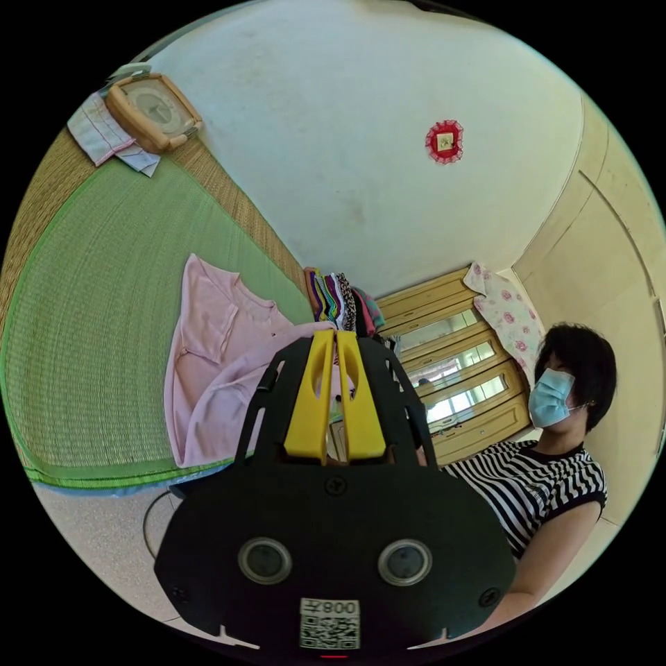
Length of the straight line joining the spot at <426, 318> and the spot at <454, 250>, in meters? Just the number.
0.80
what is distance between the spot at <460, 381> and the spot at <204, 357>
(in meters) Just the number.
2.21
Estimate how far from the lens the spot at <373, 268> is. (in meters) Just the number.
1.75
